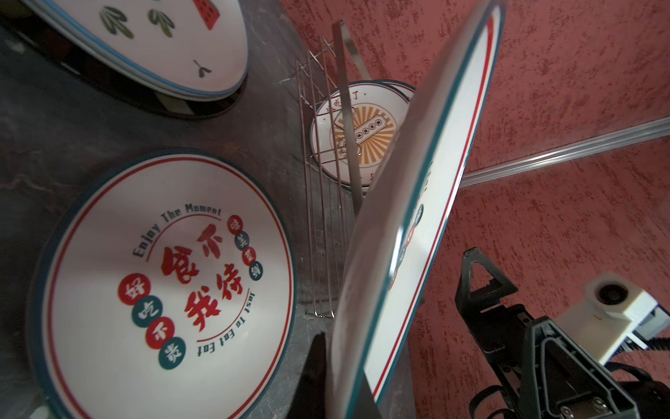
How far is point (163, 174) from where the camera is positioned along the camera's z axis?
175mm

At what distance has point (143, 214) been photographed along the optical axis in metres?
0.165

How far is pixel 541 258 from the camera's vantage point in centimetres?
73.4

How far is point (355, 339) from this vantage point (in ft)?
0.220

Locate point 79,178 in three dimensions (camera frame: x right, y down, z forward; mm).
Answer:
(-156, -18, 146)

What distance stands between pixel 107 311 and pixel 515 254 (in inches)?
36.92

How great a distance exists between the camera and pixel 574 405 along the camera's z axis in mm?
178

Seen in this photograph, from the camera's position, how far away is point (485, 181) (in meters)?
0.898

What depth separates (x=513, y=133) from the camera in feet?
2.441

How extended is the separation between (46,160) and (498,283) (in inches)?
15.49

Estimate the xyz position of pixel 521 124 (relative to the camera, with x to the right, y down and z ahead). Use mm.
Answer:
(543, -231, 714)

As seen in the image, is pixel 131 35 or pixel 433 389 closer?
pixel 131 35

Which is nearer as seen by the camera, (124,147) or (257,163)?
(124,147)

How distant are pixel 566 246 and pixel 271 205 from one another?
0.876 metres

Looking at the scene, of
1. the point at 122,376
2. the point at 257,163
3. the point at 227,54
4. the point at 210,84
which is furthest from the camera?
the point at 257,163

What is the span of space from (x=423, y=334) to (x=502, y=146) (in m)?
0.623

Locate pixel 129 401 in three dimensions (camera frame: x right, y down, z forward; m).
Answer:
(-0.116, 0.101, 0.137)

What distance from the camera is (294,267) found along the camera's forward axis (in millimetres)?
281

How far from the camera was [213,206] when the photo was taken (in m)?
0.213

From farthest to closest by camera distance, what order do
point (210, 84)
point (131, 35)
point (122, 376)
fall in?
point (210, 84) > point (131, 35) > point (122, 376)

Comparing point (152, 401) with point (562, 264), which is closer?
point (152, 401)

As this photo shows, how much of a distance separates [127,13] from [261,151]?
163 mm

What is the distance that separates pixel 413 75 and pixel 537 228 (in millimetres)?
596
